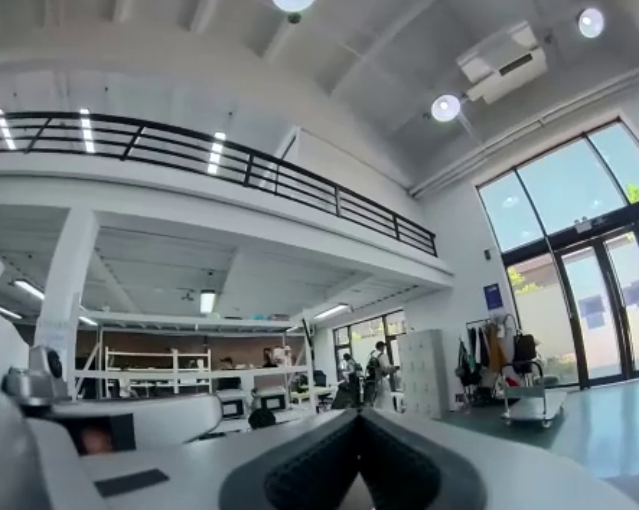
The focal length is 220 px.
Along the viewing direction, how far away is the point at x=478, y=370? Give it in metres. Round it. Tell me briefly.
Looks like 2.7 meters.
Measure the straight-line distance from the point at x=478, y=370 to the point at x=457, y=172. Give it in metres. Round it. Tell me briefly.
About 4.1 meters apart.
Find which of the point at x=271, y=202 and the point at x=457, y=172 lies farther from the camera. Tell me briefly.
Farther: the point at x=457, y=172
How far is the point at x=367, y=130 from me, looking through this camera? Give it in metres. Round it. Tell me briefly.
About 4.7 meters.
Tell me the distance from the camera to the point at x=494, y=307. Give it in metres. Round it. Tell me briefly.
About 3.0 meters from the camera.
Report the depth value at the point at x=267, y=130. Give it in metres. Round it. Tell me briefly.
Estimated at 4.8 meters.
What's the depth of the point at x=407, y=131 in this frame? Give it in metres. Round it. Tell me briefly.
4.6 meters from the camera.
